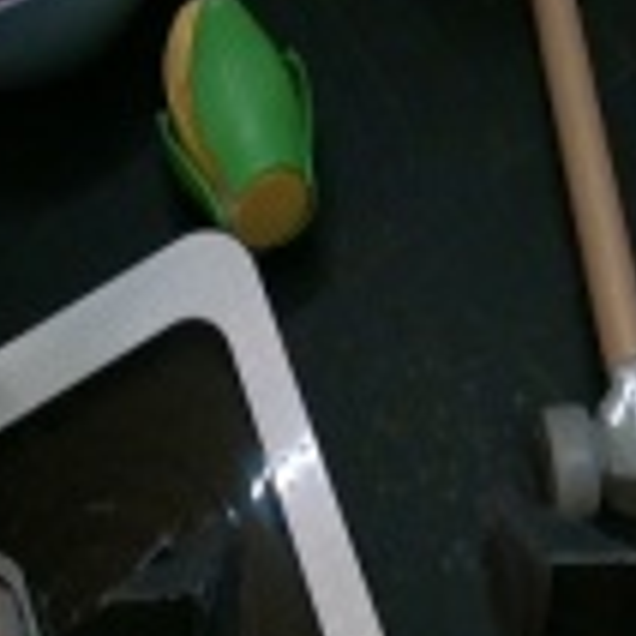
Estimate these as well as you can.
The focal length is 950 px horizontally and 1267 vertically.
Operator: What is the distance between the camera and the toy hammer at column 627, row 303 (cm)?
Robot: About 27.5 cm.
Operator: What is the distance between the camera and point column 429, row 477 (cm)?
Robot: About 28.7 cm.
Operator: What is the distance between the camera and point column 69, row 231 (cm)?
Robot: About 35.0 cm.
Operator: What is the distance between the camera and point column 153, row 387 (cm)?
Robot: About 30.5 cm.
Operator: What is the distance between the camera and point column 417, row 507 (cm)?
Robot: About 28.4 cm.
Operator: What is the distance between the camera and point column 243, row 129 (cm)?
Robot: About 30.4 cm.
